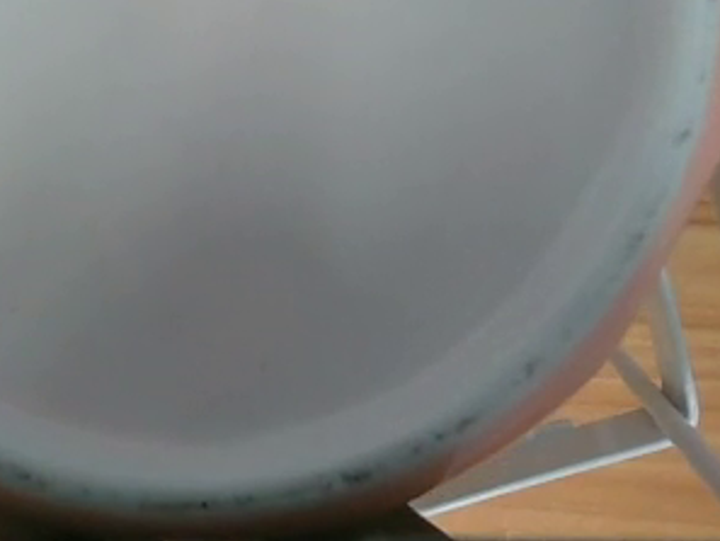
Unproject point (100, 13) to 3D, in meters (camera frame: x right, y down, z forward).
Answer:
(-0.020, -0.019, 0.069)

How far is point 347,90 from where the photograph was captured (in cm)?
7.1

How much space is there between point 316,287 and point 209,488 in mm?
17

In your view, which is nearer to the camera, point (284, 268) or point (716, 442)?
point (284, 268)

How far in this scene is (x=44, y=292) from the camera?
0.229ft

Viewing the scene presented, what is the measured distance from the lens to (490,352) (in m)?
0.072

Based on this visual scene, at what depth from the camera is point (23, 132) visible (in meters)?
0.069

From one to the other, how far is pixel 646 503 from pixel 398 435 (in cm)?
19.6

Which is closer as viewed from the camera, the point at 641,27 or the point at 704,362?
the point at 641,27

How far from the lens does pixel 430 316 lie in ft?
0.237

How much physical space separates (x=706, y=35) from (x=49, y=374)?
5.6 centimetres

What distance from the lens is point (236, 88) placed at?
0.071 m

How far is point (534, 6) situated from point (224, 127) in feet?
0.081

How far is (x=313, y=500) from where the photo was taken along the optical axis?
0.073 m

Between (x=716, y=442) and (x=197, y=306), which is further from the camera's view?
(x=716, y=442)

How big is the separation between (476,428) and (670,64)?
0.031 m

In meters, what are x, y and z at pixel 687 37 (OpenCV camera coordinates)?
(0.024, -0.017, 0.073)

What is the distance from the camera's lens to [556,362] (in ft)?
0.238

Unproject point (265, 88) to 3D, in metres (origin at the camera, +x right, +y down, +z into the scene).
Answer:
(-0.007, -0.014, 0.071)

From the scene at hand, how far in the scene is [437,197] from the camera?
7.2cm

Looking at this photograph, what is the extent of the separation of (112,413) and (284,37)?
0.103ft
